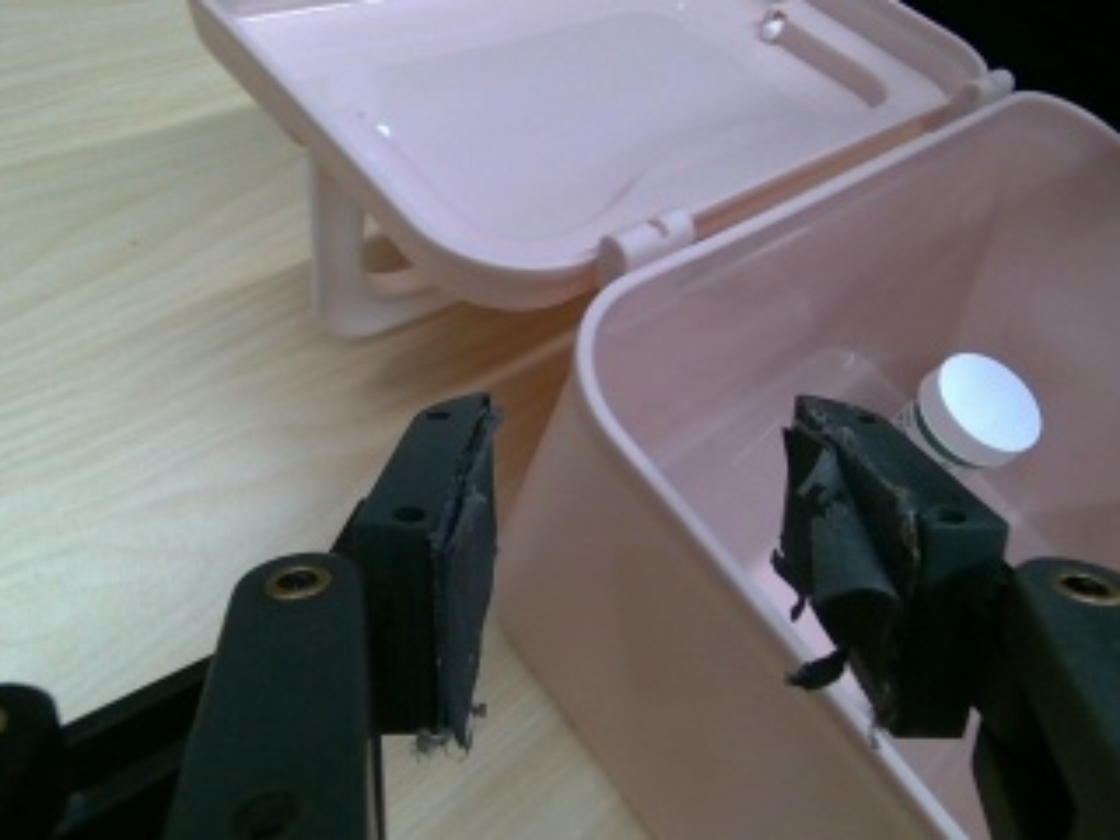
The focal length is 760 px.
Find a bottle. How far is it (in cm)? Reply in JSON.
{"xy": [978, 407], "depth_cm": 26.0}
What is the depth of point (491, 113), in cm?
22.4
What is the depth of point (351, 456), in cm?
25.2
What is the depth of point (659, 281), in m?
0.155
